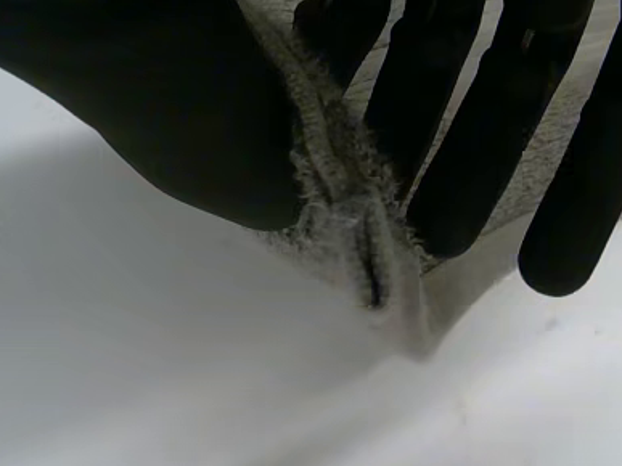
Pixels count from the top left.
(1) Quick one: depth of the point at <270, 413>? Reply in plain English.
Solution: From where the picture was taken, the point at <270, 413> is about 0.207 meters away.
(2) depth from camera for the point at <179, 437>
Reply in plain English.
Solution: The camera is separated from the point at <179, 437> by 0.196 meters.
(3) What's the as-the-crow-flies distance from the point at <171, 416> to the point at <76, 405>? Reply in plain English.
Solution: The point at <76, 405> lies at a distance from the point at <171, 416> of about 0.028 meters.
